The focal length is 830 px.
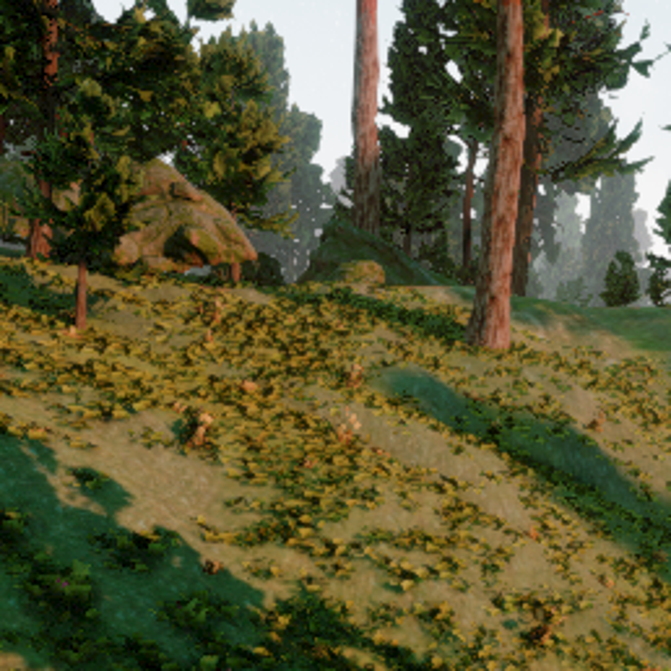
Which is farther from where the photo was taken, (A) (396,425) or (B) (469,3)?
(B) (469,3)

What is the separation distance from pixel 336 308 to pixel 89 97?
12.8 m

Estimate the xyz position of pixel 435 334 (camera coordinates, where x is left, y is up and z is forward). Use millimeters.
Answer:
(-4037, -119, 33066)

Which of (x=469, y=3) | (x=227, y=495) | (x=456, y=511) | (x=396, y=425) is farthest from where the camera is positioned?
(x=469, y=3)

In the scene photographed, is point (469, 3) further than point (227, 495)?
Yes

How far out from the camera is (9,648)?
1011 cm

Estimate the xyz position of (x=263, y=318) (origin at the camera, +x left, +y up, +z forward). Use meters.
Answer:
(2.18, 0.29, 30.04)

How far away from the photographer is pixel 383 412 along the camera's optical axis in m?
22.4

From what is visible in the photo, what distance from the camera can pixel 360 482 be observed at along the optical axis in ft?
59.3

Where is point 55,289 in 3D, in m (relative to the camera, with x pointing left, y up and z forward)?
(7.91, 0.95, 27.63)

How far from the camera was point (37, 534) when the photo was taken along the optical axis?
13053 millimetres

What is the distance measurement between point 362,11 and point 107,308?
29.3 m

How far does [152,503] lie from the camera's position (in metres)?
15.4

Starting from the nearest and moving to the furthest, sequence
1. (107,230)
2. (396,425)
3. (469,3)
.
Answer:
(396,425) → (107,230) → (469,3)

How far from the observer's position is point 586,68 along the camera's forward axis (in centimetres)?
5782

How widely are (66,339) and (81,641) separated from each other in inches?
469

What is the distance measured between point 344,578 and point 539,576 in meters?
4.92

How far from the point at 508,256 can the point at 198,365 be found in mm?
13678

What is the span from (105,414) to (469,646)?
27.6ft

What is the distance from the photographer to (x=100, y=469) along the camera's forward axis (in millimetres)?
15553

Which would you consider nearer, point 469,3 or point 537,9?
point 537,9

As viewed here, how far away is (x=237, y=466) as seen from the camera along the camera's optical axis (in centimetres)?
1793

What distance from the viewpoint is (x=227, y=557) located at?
15.2 meters
